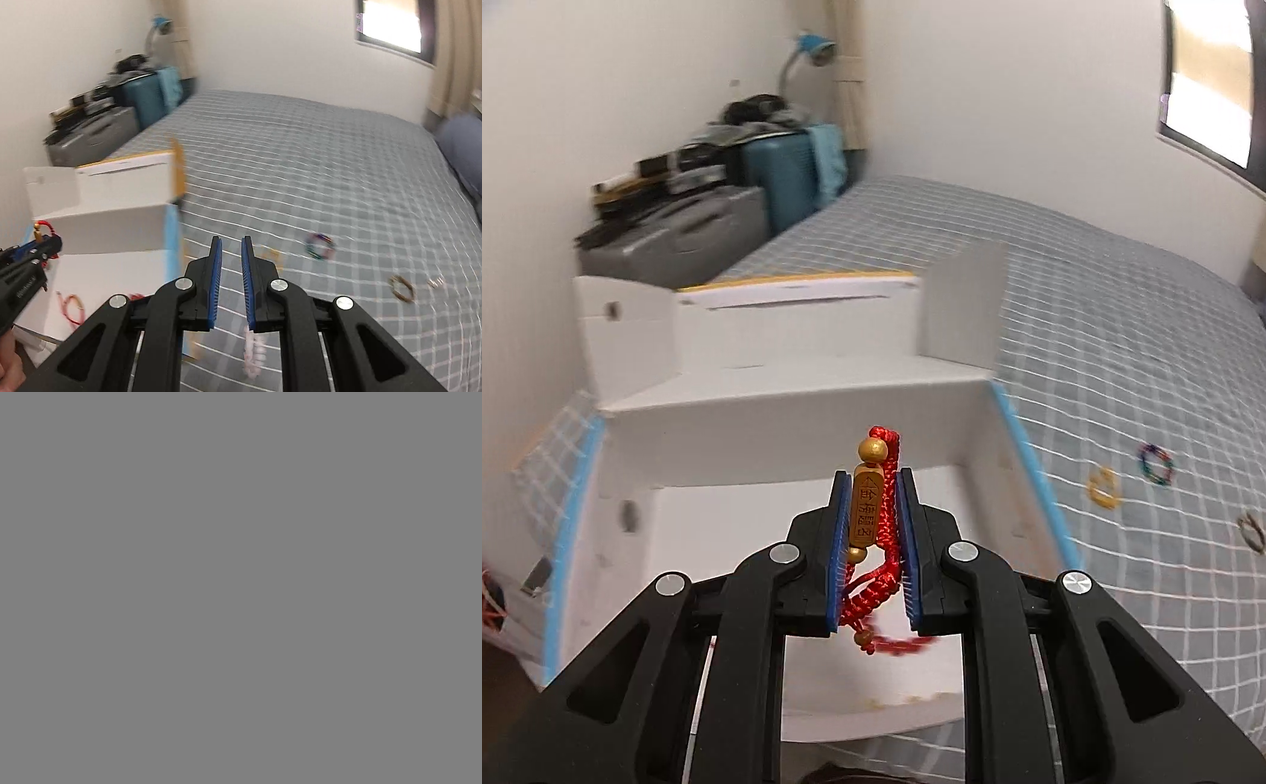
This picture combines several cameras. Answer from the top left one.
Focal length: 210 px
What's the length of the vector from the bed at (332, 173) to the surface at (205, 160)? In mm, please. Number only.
411
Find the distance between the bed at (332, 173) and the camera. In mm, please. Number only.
620
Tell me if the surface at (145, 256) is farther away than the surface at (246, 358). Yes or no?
yes
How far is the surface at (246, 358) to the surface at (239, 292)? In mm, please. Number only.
114
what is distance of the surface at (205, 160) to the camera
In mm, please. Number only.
692
